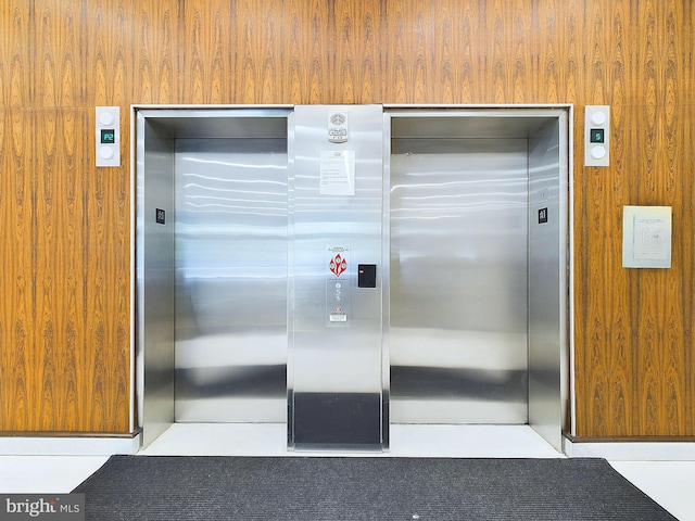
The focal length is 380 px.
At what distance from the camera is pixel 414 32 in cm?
258

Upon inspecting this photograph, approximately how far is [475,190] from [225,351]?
2.45 metres

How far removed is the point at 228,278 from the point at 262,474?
1.50 m

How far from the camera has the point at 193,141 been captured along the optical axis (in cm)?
315

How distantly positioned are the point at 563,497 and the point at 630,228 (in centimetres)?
173

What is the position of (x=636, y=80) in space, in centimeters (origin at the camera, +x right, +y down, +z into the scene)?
(194, -121, 258)

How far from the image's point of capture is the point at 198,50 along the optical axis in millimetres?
2588

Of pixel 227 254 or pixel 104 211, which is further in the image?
pixel 227 254

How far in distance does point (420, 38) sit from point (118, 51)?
6.69 feet

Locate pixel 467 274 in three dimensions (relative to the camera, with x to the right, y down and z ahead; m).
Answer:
(0.99, 0.11, 3.17)

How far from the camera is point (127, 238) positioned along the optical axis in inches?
103

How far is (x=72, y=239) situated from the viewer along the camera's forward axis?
260 centimetres

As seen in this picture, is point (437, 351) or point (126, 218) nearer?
point (126, 218)

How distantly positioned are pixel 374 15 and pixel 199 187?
1.84 meters

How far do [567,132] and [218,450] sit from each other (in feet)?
10.6

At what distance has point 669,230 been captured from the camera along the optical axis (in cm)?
255

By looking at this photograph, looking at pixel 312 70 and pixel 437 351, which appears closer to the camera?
pixel 312 70

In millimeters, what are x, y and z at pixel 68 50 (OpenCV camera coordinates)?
(-1886, -1423, 2604)

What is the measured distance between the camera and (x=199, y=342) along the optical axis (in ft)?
10.4

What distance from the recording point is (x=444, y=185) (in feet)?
10.4

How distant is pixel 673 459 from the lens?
2.55m
